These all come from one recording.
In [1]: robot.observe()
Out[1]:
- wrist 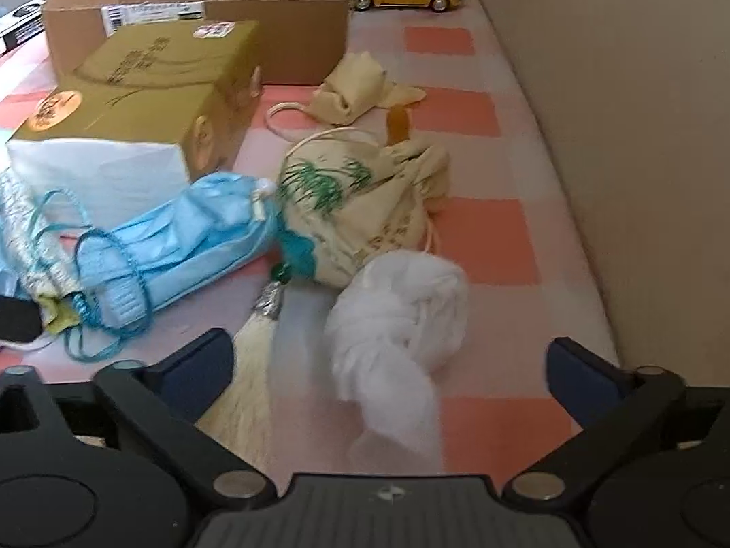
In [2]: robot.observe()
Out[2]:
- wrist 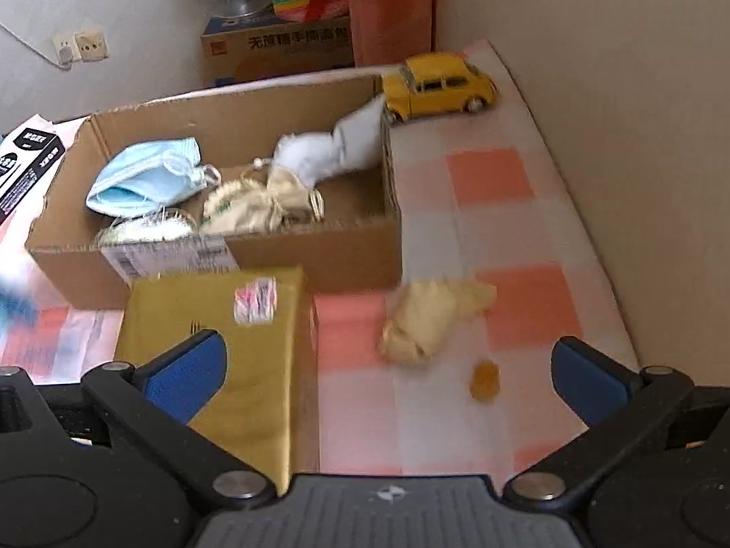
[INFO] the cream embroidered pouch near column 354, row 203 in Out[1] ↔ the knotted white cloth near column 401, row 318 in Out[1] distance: 5.5 centimetres
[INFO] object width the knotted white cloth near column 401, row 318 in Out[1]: 4.1 centimetres
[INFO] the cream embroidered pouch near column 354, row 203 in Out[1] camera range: 19.7 centimetres
